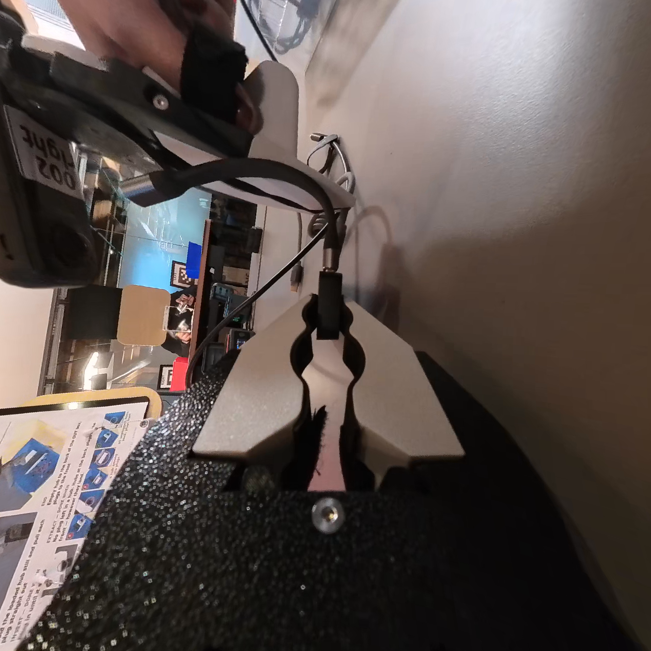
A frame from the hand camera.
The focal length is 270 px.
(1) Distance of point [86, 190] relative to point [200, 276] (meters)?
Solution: 2.998
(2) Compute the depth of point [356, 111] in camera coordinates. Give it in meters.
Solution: 0.226
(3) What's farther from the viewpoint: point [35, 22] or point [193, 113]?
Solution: point [35, 22]
